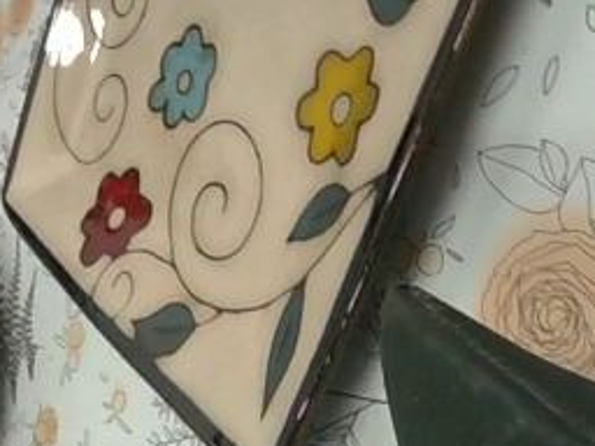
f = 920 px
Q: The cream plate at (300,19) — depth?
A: 10.7 inches.
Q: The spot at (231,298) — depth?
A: 11.0 inches.
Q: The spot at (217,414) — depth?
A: 10.4 inches.
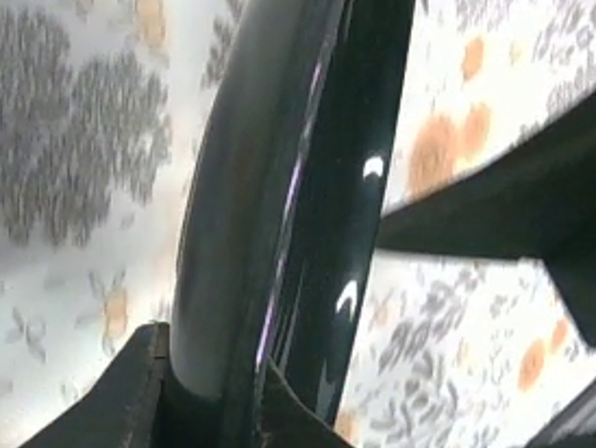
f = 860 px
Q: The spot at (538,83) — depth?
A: 19.4 inches.
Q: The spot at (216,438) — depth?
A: 4.2 inches.
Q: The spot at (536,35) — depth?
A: 18.8 inches.
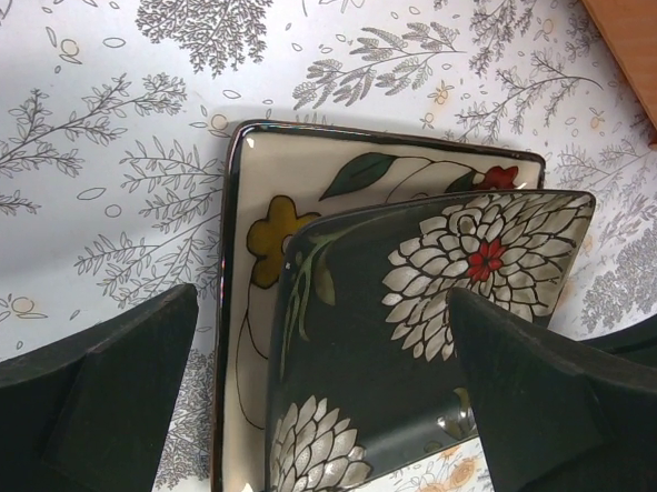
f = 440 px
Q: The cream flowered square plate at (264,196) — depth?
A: 8.1 inches.
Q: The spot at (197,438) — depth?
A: 9.6 inches.
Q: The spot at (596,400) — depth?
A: 2.7 inches.
